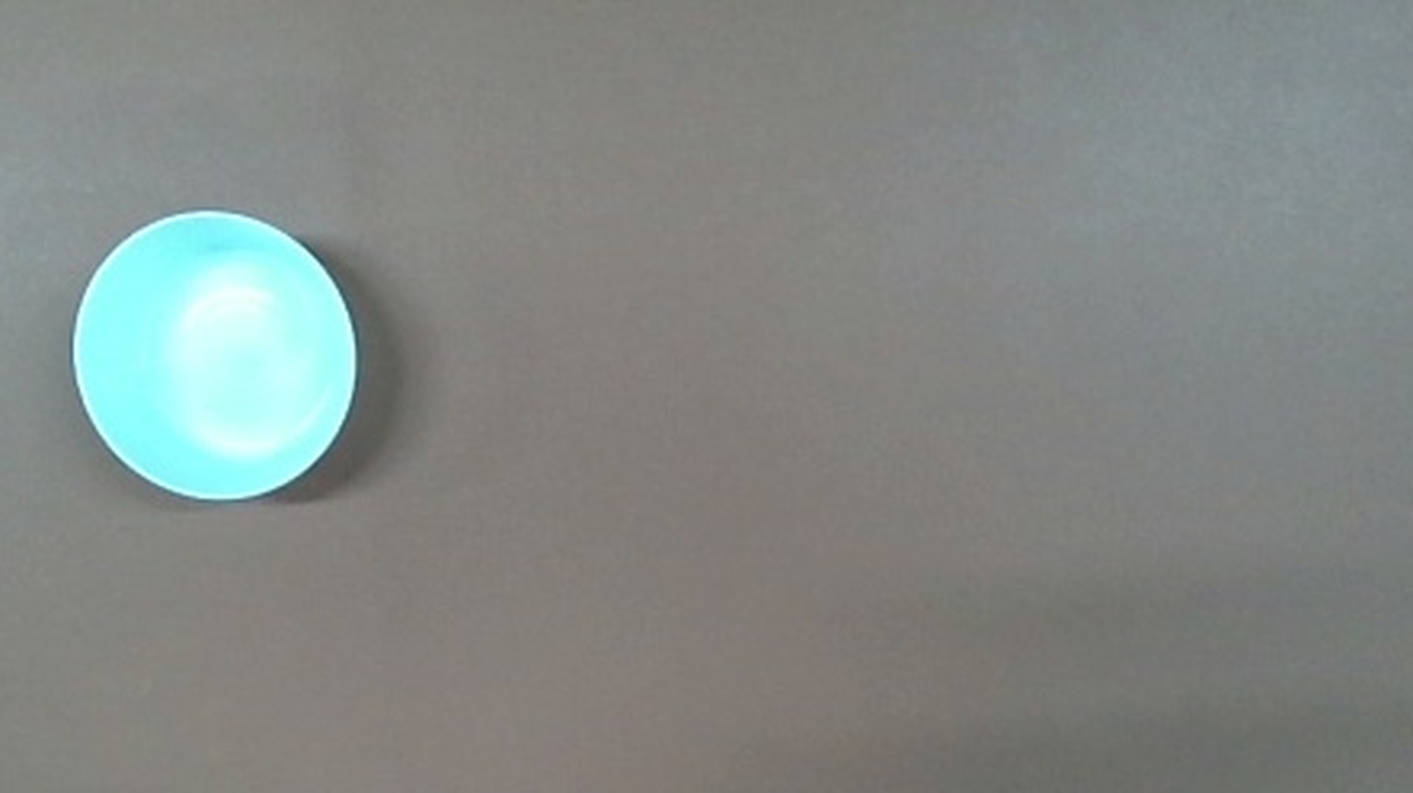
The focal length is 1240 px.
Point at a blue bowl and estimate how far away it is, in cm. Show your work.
Pixel: (215, 330)
Edge pixels: (86, 291), (344, 419)
Size in pixels = √((344 − 86)² + (419 − 291)²) = 288 px
Physical size ≈ 12.0 cm
Depth = focal length × physical size ÷ size in pixels = 1240 × 12.0 ÷ 288 = 51.7 cm
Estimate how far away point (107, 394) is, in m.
0.54
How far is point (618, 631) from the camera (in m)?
0.58
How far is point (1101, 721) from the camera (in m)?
0.58
